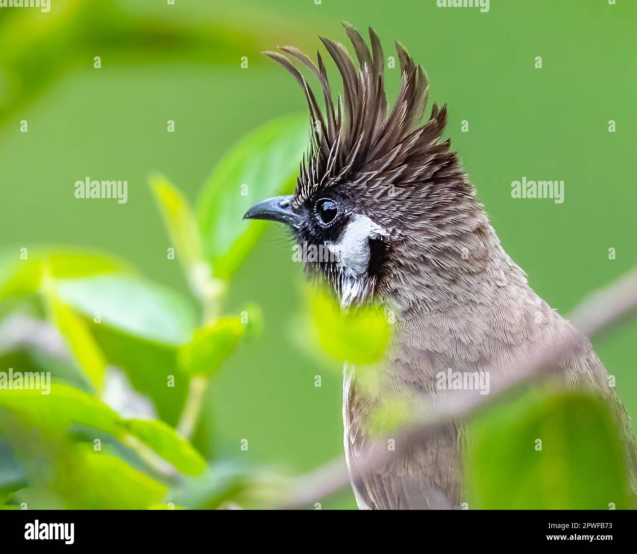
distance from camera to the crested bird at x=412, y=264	27.6 cm
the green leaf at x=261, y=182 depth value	22.9 cm
